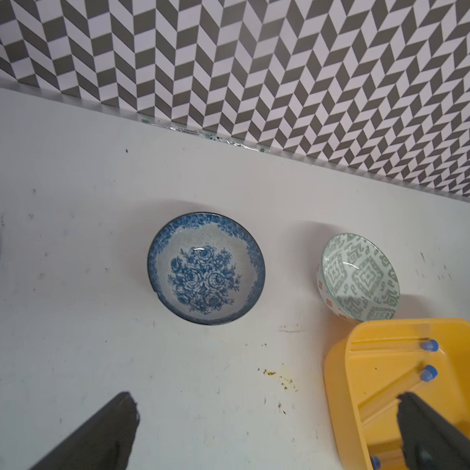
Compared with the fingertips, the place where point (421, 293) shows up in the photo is higher.
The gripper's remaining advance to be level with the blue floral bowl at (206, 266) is 21.0 cm.
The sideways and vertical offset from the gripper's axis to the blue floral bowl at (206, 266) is 5.3 cm to the left and 7.4 cm down.
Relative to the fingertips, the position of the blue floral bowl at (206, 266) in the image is higher.
